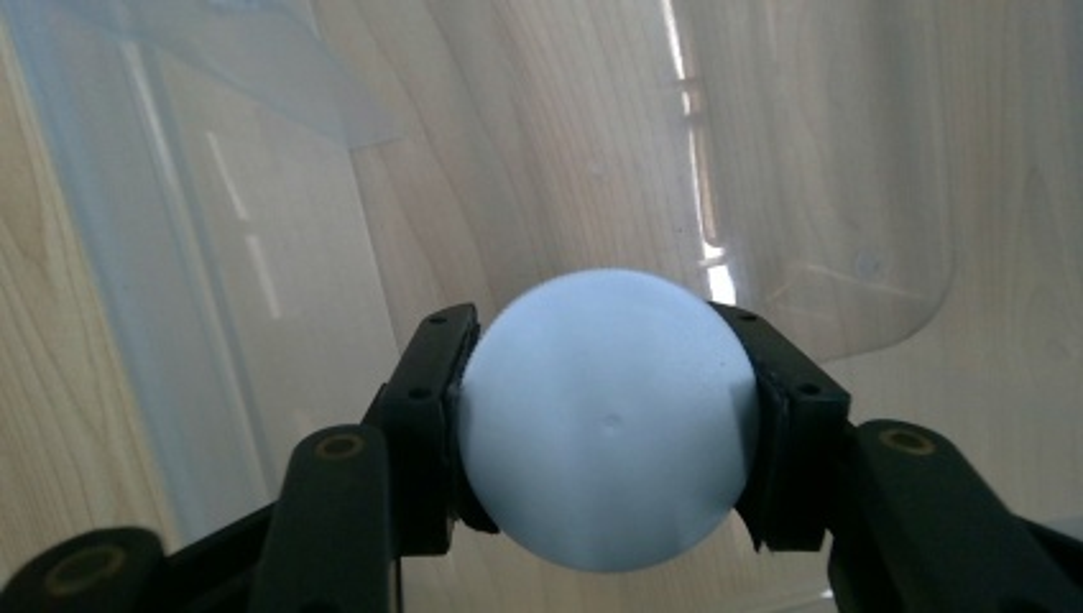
The width of the white ball located at <606, 404> is 1.7 in.
